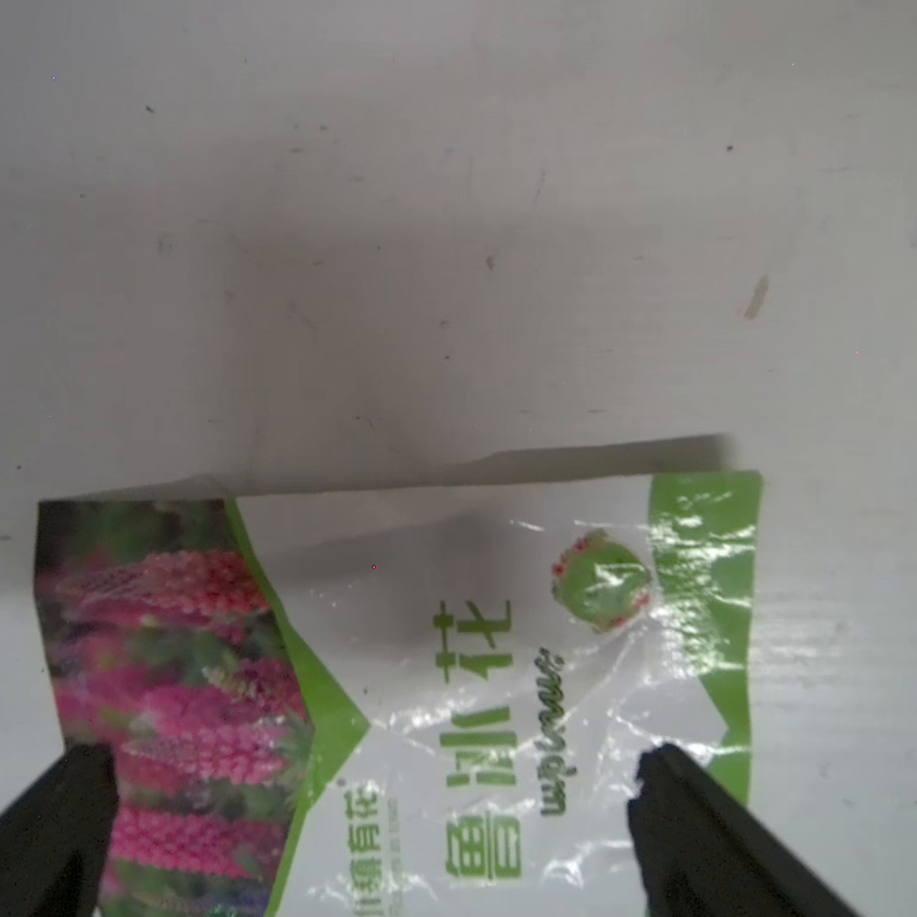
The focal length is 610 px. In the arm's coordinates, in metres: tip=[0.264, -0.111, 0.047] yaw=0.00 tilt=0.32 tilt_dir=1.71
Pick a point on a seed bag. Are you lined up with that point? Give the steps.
Seed bag: at (381, 682)
Where the gripper would land: (382, 649)
Error right in the image ≈ 0.000 m
Error up in the image ≈ -0.007 m
Image right, in the arm's axes = (cos(yaw), sin(yaw)) = (cos(0.00), sin(0.00)) = (1.000, 0.000)
Image up, in the arm's axes = (-sin(yaw), cos(yaw)) = (0.000, 1.000)
Move = error right × image right + error up × image up = 0.000 × (1.000, 0.000) + (-0.007) × (0.000, 1.000) = (0.000, -0.007) m
Goal = tip + move = (0.264, -0.111) + (0.000, -0.007) = (0.264, -0.118) m
Distance to move = √(0.000² + (-0.007)²) = 0.007 m
Lined up (within 0.02 m)? 0.007 < 0.02, so yes
